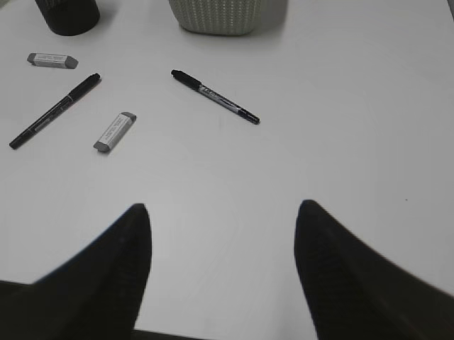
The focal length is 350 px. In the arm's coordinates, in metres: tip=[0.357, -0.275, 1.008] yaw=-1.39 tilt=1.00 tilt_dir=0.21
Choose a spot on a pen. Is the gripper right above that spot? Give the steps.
Pen: at (180, 76)
Where the gripper would land: (234, 321)
Gap right in the image: about -0.061 m
Gap up in the image: about 0.294 m
Image right, in the arm's axes = (cos(yaw), sin(yaw)) = (cos(-1.39), sin(-1.39)) = (0.180, -0.984)
Image up, in the arm's axes = (-sin(yaw), cos(yaw)) = (0.984, 0.180)
Move = gap right * image right + gap up * image up = -0.061 * (0.180, -0.984) + 0.294 * (0.984, 0.180) = (0.278, 0.113) m
Goal = tip + move = (0.357, -0.275) + (0.278, 0.113) = (0.635, -0.162) m
Length of the move = sqrt(0.278^2 + 0.113^2) = 0.300 m
Lined up (within 0.02 m)? 0.300 >= 0.02, so no
